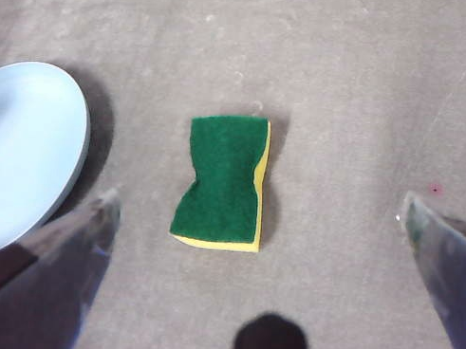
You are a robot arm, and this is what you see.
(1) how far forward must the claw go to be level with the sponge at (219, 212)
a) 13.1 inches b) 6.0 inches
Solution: b
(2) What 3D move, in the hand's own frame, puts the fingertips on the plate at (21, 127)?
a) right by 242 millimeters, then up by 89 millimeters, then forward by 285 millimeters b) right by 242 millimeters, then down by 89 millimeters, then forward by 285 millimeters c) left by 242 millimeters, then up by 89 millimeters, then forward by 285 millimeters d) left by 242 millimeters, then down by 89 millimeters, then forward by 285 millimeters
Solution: d
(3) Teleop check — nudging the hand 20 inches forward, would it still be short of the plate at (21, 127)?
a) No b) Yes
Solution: a
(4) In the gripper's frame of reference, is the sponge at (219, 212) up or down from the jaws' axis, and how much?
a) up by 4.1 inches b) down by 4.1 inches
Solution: b
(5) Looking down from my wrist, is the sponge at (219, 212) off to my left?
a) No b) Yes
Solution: b
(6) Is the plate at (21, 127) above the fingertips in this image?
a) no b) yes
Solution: b
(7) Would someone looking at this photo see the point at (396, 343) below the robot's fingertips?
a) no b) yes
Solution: b
